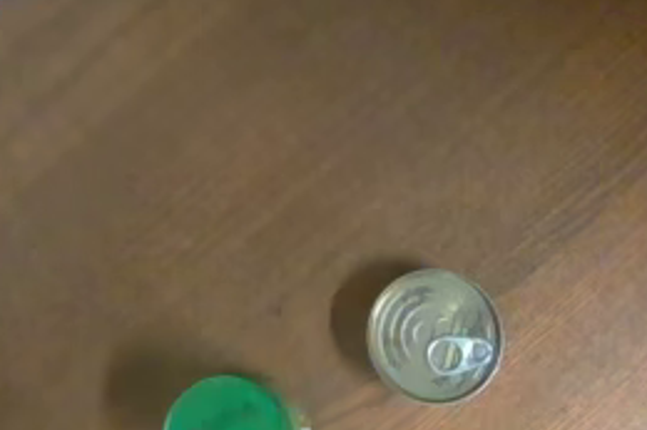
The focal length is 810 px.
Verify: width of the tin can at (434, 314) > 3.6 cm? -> Yes
